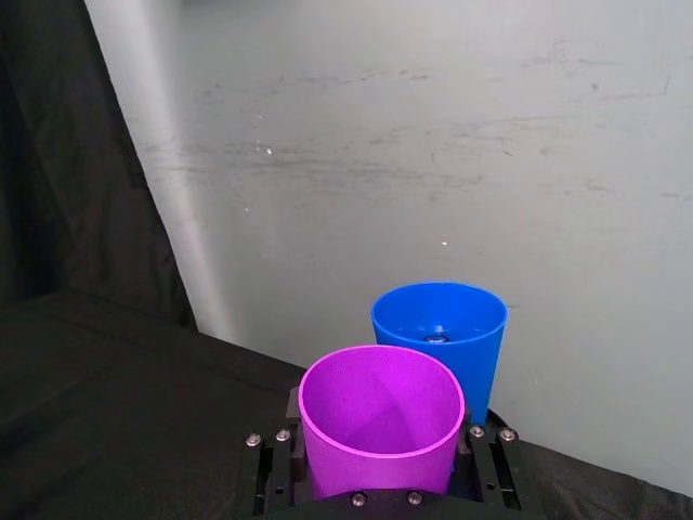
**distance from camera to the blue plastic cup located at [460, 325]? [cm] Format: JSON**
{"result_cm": 22.8}

